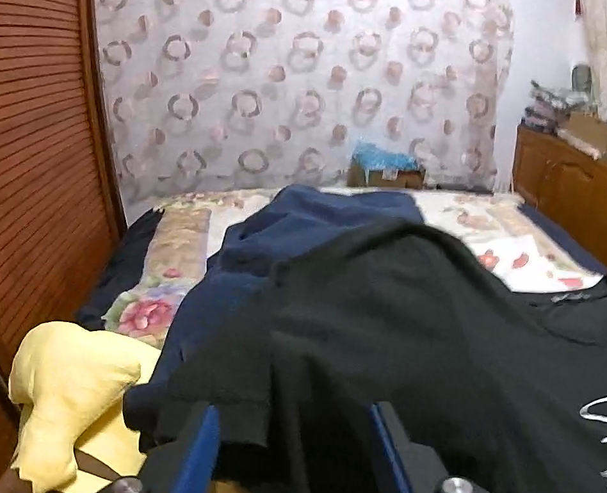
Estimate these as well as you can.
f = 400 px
The distance from the camera to the spot at pixel <274, 113> comes out to 197 cm.
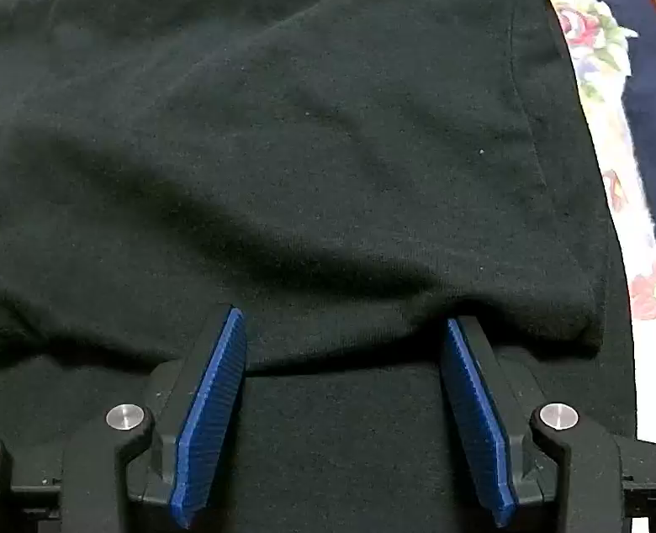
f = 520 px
The distance from the camera to the spot at pixel <276, 509> comes out to 10 cm.
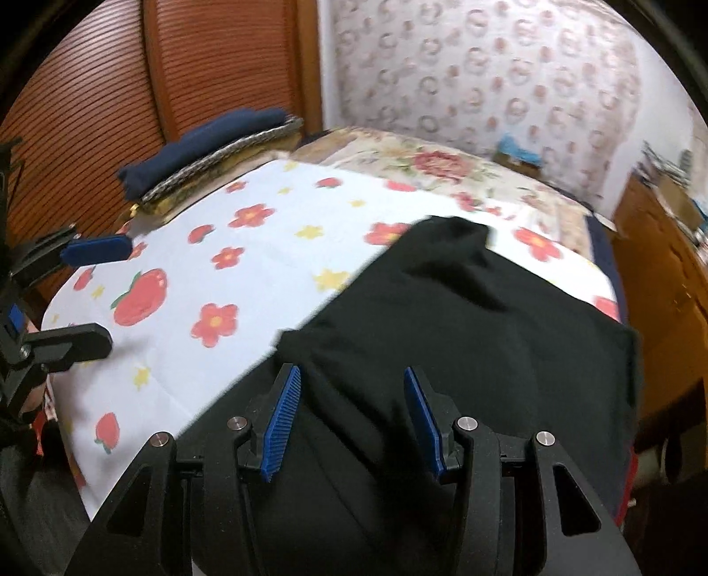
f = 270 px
The distance from the camera to the spot at pixel <387, 453> comes out to 11 cm.
